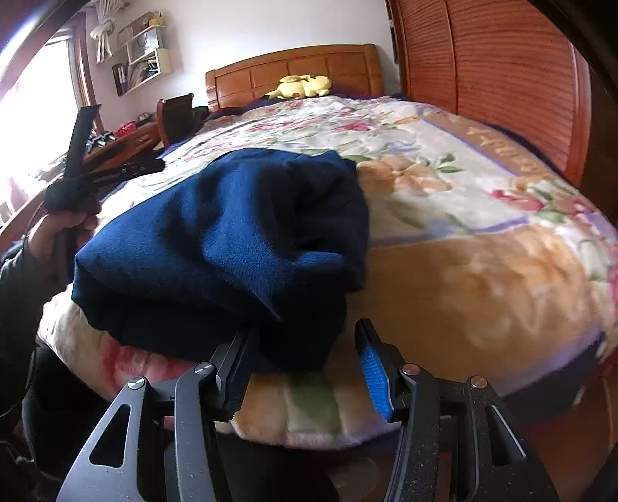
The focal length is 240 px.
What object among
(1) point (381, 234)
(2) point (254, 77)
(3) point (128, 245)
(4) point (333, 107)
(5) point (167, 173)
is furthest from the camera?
(2) point (254, 77)

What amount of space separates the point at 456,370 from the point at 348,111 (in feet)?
3.995

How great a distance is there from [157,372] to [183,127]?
66.81 inches

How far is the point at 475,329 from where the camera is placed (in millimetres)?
118

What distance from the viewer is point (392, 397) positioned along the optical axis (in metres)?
0.064

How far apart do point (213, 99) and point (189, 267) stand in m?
2.102

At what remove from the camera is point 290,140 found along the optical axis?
0.649m

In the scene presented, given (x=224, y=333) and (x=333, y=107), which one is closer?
(x=224, y=333)

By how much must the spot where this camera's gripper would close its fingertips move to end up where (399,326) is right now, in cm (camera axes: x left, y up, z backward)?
(-5.5, -0.2, -0.5)

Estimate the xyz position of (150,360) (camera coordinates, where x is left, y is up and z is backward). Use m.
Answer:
(0.127, -0.078, -0.149)

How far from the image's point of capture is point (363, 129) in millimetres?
624

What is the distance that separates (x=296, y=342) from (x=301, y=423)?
0.157 ft

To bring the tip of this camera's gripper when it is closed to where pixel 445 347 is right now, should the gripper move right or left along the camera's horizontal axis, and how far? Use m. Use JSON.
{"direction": "right", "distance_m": 0.080}

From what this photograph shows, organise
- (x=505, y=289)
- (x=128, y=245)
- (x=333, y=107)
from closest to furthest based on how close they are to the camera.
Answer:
(x=128, y=245) → (x=505, y=289) → (x=333, y=107)

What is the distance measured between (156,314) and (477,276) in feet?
0.757

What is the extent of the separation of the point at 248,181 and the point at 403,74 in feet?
5.593

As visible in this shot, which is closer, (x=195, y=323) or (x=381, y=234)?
(x=195, y=323)

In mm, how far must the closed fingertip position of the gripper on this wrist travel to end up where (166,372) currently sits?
116

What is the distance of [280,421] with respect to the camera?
0.357 ft

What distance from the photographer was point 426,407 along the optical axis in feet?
0.177

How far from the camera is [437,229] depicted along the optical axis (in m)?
0.200

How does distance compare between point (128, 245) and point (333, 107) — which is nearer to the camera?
point (128, 245)

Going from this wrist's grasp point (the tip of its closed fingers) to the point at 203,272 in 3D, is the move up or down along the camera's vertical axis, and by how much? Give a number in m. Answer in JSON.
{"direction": "up", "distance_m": 0.033}

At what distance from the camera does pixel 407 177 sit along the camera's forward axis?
30.3cm

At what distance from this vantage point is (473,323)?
0.399 feet

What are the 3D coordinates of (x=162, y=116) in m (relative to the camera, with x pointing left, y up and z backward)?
(0.868, 0.875, -1.016)

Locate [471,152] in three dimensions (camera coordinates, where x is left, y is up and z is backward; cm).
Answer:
(-33.8, 22.8, -36.5)
